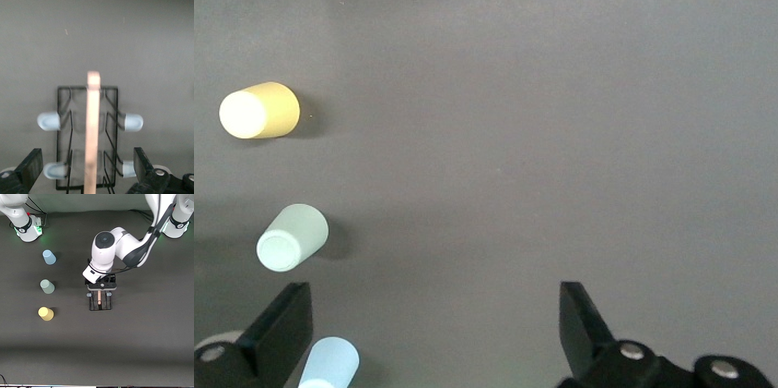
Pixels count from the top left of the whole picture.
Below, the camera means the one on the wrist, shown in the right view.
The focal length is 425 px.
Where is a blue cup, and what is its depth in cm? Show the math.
Location: (327, 373)
Opposite edges: (303, 367), (349, 383)
Size in the image = sqrt((349 - 303)^2 + (383 - 367)^2) = 49 px
Real size: about 6.8 cm
Depth = focal length * real size / size in the image = 425 * 6.8 / 49 = 59.0 cm
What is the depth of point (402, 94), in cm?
58.0
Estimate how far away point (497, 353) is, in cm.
64.9
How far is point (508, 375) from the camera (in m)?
0.66
